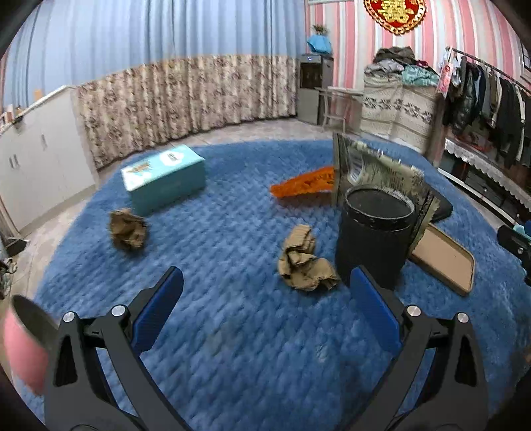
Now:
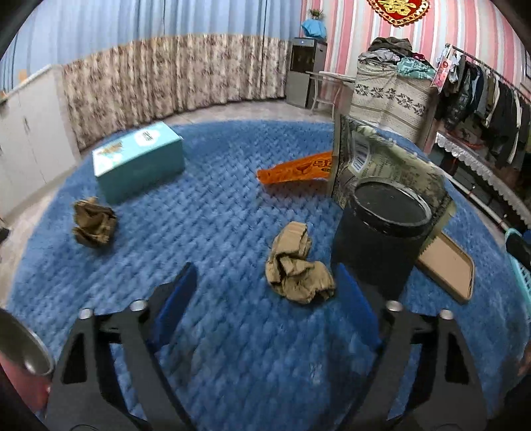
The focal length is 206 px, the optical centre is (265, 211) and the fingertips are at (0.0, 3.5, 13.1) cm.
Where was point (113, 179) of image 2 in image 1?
[144, 194]
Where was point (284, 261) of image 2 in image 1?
[292, 254]
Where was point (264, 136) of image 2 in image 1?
[276, 156]
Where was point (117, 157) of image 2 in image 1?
[147, 175]
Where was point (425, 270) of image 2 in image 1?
[423, 265]
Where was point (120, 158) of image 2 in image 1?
[149, 176]
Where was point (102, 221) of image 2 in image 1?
[134, 229]
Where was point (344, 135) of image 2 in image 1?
[342, 150]
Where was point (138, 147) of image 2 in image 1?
[165, 166]
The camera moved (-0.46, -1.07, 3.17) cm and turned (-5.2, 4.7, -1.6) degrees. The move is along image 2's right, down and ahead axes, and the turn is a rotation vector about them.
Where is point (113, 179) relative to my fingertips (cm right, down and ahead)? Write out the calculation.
In image 1: (144, 194)
Lens distortion: too large to triangulate
Estimated depth: about 17.4 cm
Right of the camera: about -16.2 cm
Down from the camera: about -3.3 cm
Offset = (right, down, depth) - fingertips = (-16.2, -3.3, 17.4) - (0.0, 3.5, 13.1) = (-16.2, -6.8, 4.3) cm
Would closing now pinch that exact spot? no
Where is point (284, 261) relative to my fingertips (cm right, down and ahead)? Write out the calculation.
In image 1: (292, 254)
Lens distortion: small
With the camera's turn undone = (292, 254) rotated by (5.2, -4.7, 1.6) degrees = (274, 235)
Shift in y = 235 - 261 = -26 px
Pixels from centre = 235 - 211 = 24 px
Depth = (focal length * move down - pixels from centre * move ahead) / shift = (206 * (-1.07) - 24 * 3.17) / (-26) = (-220.42 - 76.08) / (-26) = -296.5 / (-26) = 11.4 cm
Right of the camera = (x - centre x) * depth / focal length = (284 - 265) * 11.4 / 206 = 1.1 cm
Down from the camera = (y - centre y) * depth / focal length = (261 - 211) * 11.4 / 206 = 2.8 cm
Offset = (right, down, depth) - fingertips = (1.1, 2.8, 11.4) - (0.0, 3.5, 13.1) = (1.1, -0.7, -1.7) cm
Would closing now pinch that exact spot? maybe
